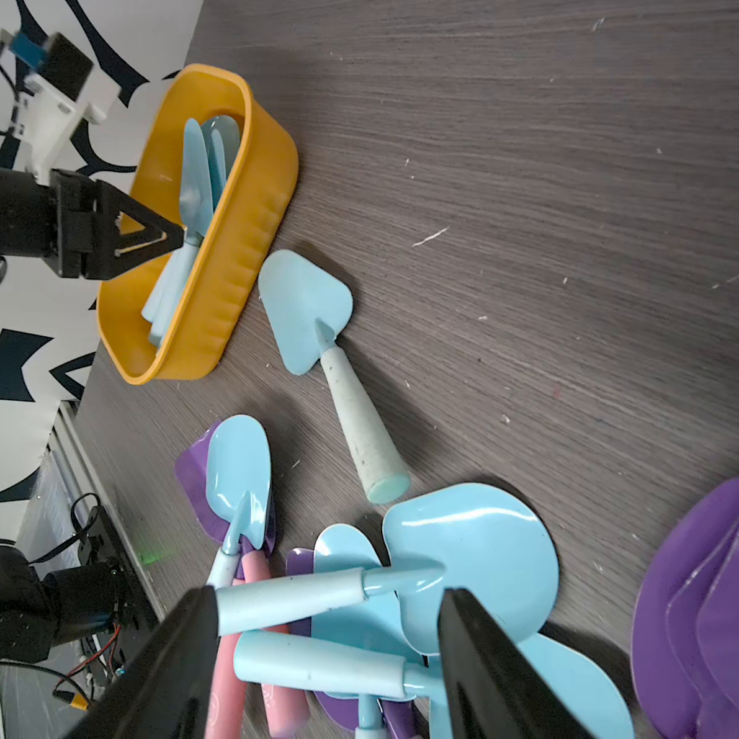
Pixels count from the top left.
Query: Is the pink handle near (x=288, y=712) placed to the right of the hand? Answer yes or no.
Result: No.
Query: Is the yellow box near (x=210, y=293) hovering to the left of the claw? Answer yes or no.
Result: Yes.
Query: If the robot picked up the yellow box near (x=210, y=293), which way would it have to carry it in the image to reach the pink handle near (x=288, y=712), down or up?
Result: Down.
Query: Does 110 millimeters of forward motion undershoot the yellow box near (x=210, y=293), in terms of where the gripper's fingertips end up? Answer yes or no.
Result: Yes.
